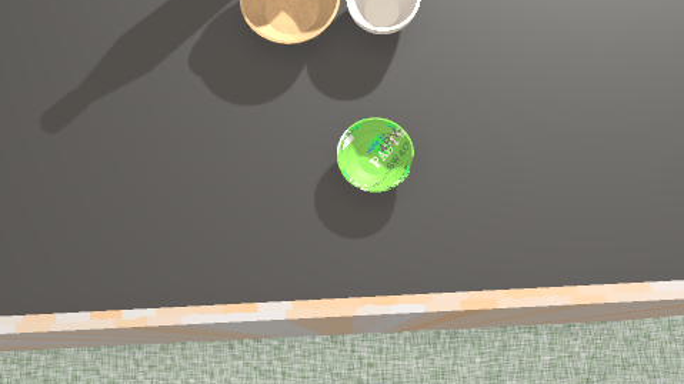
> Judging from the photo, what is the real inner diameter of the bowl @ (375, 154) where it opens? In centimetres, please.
11.3
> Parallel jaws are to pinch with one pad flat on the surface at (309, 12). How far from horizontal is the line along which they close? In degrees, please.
89
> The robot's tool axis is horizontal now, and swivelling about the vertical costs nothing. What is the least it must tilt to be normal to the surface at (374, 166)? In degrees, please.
89
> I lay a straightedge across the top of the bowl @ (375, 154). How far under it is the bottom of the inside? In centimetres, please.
2.6
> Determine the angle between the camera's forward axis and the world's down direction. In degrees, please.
12
